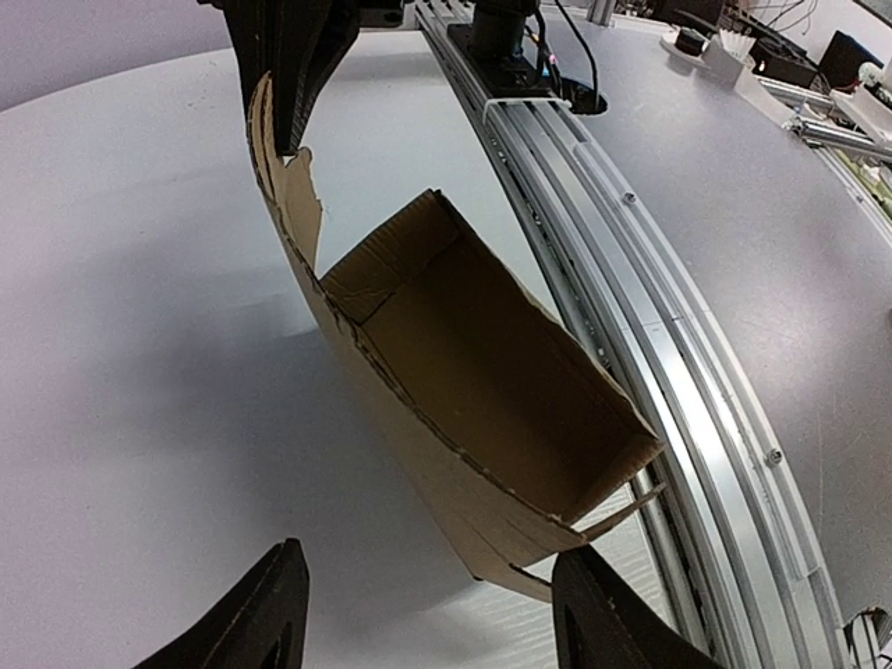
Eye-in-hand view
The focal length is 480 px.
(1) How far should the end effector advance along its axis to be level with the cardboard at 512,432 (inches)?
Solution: 6.0 inches
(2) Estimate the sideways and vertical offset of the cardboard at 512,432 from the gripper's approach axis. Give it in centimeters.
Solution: 4.5 centimeters right, 8.1 centimeters down
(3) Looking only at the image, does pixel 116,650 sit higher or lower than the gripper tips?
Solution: lower
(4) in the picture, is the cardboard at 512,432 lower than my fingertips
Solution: no
